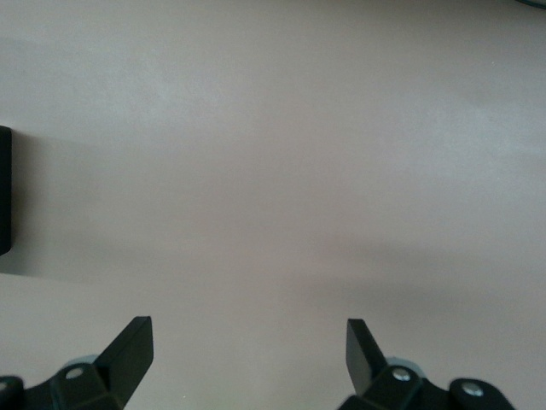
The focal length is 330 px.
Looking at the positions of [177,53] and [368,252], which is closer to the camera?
[177,53]

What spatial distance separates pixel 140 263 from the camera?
1.944 feet

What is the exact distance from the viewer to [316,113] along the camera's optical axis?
549 millimetres

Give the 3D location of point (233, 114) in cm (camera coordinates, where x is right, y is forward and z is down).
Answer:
(-7.0, 55.1, -15.4)

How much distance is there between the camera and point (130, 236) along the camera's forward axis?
58.5 cm

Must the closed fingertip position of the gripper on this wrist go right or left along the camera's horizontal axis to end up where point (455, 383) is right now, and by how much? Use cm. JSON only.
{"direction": "right", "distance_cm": 6.5}

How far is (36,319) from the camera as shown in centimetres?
61.1

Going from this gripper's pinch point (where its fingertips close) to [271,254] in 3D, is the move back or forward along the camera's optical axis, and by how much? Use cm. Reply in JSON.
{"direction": "forward", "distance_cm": 42.4}

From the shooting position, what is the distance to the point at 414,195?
1.867 feet

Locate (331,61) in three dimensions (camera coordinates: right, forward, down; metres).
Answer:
(0.092, 0.536, -0.235)

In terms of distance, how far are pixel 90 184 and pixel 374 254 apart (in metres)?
0.513

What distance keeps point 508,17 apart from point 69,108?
0.732m

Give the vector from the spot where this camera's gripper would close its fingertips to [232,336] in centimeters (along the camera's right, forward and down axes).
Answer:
(-6.9, 44.9, 18.2)

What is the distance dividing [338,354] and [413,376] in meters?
0.567

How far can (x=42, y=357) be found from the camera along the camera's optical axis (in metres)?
0.623

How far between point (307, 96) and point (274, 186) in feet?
0.525

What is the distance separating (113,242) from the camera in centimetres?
58.7

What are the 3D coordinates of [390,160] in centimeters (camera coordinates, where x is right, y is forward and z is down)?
(19.6, 56.0, -7.8)

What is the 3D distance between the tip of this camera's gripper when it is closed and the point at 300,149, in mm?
428

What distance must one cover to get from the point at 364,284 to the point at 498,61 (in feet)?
1.422

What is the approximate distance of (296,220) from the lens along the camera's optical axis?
578 mm

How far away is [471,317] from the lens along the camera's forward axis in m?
0.603

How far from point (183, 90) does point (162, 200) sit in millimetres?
188

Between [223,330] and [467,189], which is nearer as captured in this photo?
[467,189]
